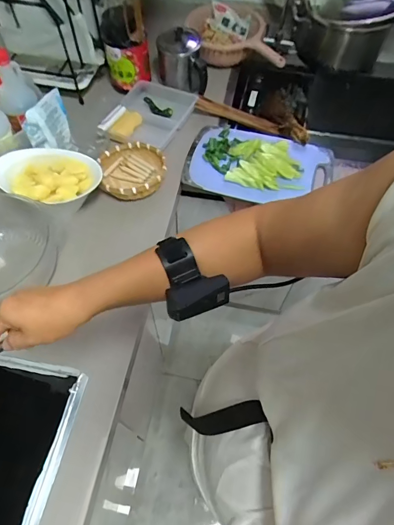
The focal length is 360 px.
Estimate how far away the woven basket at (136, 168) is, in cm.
84.7
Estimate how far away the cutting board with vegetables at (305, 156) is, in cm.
86.4
